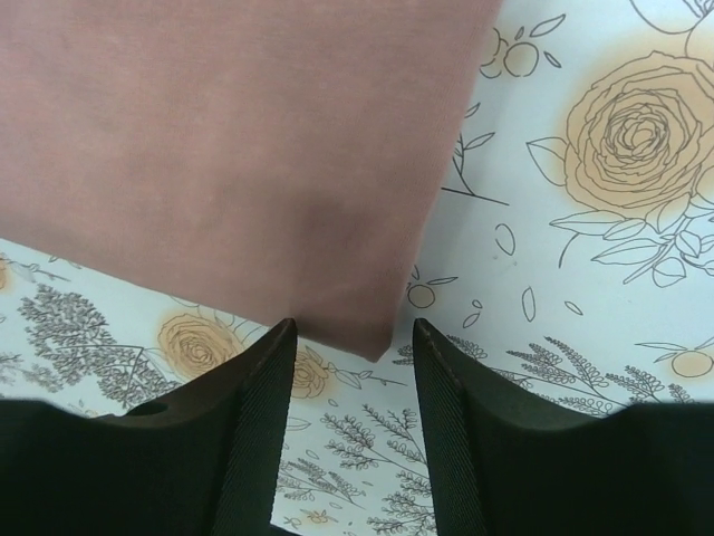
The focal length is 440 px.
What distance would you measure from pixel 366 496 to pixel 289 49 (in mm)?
191

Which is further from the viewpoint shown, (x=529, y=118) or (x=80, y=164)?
(x=80, y=164)

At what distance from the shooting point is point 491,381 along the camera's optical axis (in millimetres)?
92

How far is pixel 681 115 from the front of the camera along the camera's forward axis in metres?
0.108

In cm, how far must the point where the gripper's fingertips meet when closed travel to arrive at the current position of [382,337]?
1.1

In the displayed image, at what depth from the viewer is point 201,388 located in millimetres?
88

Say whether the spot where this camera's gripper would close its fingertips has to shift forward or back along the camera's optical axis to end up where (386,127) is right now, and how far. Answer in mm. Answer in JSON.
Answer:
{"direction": "back", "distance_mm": 29}

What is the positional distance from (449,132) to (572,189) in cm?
3.8

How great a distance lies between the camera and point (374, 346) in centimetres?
15.5

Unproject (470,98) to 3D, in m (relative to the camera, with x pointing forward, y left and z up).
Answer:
(0.116, -0.030, 0.046)

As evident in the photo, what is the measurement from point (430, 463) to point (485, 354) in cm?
5.4

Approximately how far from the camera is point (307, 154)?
0.127 metres

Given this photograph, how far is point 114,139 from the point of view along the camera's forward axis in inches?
5.43

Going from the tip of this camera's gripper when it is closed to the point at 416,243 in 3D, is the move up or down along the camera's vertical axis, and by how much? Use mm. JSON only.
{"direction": "up", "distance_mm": 28}

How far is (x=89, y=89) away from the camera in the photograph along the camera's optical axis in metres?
0.132

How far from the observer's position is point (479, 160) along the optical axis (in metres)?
0.124

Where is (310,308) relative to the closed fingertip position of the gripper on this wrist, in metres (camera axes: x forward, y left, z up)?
(0.002, 0.015, 0.007)

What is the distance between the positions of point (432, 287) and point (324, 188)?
4.9 cm

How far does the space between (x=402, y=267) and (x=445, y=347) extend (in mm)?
34

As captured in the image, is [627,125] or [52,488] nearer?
[52,488]

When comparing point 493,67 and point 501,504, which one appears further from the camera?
point 493,67

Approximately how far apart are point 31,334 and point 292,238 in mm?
151

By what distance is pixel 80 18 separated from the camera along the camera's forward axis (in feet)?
0.402

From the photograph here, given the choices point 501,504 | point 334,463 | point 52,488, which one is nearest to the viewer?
point 52,488

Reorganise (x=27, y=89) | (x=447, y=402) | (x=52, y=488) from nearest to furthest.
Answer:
(x=52, y=488) → (x=447, y=402) → (x=27, y=89)

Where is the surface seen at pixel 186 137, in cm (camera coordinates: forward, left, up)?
(13.4, 5.3, 4.2)

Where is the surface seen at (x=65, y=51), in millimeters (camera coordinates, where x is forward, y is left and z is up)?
(128, 86, 65)
